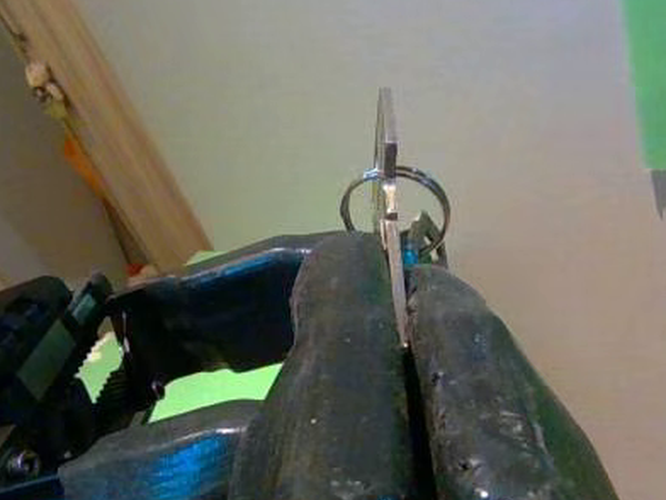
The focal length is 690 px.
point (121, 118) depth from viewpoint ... 97 centimeters
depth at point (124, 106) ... 98 centimeters
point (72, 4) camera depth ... 90 centimeters
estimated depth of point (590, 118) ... 56 centimeters
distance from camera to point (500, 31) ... 56 centimeters
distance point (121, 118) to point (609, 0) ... 69 centimeters
